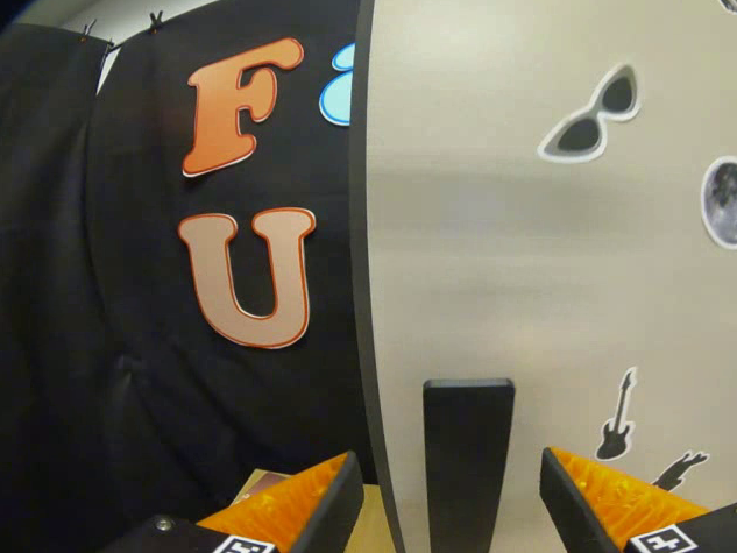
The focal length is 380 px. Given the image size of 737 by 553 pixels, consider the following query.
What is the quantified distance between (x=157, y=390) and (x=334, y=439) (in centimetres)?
47.1

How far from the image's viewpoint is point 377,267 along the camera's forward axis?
0.570 ft

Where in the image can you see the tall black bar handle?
(466, 472)

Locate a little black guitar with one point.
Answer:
[617, 425]

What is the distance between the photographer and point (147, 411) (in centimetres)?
79.9

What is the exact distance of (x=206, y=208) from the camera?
0.679 m

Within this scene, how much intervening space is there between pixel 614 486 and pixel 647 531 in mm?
31

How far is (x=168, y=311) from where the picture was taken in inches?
30.30

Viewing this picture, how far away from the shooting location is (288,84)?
0.616 meters

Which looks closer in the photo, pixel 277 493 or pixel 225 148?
pixel 277 493

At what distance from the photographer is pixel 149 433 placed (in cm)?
79.2

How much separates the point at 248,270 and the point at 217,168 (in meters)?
0.231

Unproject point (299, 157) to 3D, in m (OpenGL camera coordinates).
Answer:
(-0.124, 0.230, -0.618)

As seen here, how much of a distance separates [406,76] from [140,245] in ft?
2.627

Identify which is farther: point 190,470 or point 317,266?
point 190,470

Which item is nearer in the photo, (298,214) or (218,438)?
(298,214)

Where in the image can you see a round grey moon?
[732,204]

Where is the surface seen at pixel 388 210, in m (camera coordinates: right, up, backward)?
(0.008, 0.034, -0.167)

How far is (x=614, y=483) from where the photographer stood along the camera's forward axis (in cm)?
8.9

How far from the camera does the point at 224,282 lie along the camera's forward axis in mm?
703
